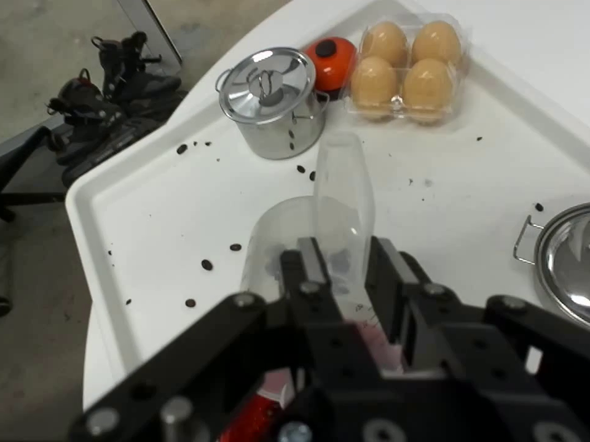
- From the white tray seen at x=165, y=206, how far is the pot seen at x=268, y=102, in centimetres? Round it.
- Straight line: 17 centimetres.
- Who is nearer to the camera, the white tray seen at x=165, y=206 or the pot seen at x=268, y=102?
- The pot, I think.
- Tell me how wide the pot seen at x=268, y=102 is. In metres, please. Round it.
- roughly 0.08 metres
